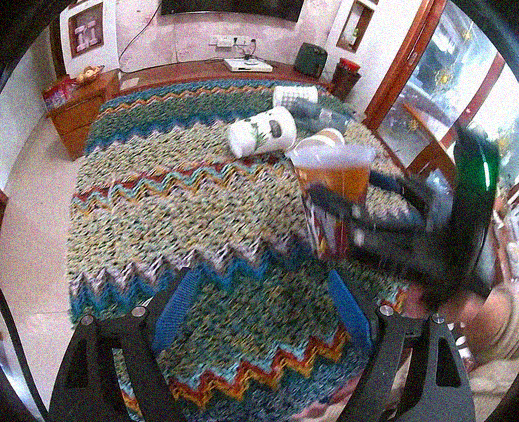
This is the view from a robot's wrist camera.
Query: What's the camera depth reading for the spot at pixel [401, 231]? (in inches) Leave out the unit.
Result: 4.3
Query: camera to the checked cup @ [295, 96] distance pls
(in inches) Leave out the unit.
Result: 13.5
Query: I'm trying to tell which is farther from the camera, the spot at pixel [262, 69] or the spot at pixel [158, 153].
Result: spot at pixel [262, 69]
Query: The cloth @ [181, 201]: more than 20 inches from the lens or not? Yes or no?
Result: no
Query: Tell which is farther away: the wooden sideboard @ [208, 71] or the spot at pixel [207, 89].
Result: wooden sideboard @ [208, 71]
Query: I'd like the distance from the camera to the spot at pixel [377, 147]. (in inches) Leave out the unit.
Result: 15.9
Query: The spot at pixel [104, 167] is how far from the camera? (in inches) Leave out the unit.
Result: 9.3
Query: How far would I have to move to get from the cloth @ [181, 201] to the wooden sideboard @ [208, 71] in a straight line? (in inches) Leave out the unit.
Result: 50.9
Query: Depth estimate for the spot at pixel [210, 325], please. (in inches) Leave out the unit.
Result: 7.0
